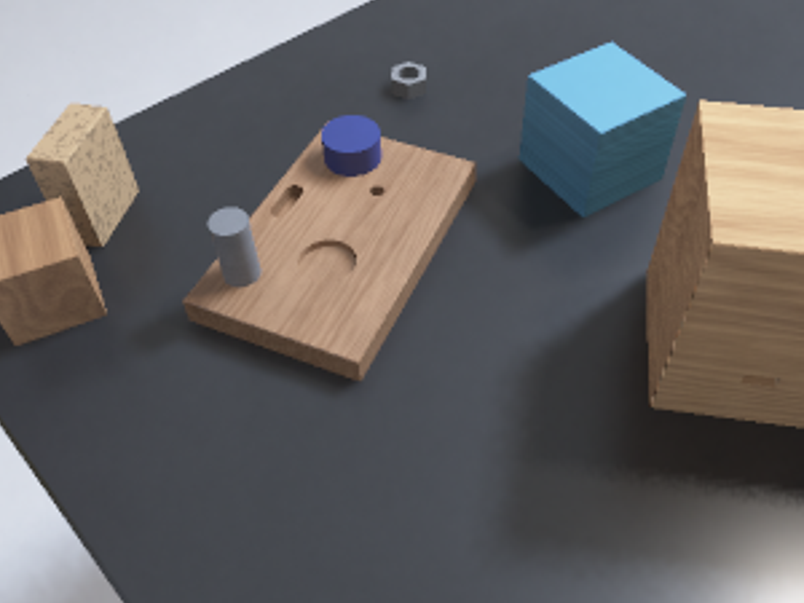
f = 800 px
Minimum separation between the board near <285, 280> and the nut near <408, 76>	5.1 centimeters
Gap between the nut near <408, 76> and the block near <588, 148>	7.6 centimeters
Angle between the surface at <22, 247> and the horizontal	0°
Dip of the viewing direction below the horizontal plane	50°
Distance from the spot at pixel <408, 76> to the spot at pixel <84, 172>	19.2 centimeters
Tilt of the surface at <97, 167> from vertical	0°
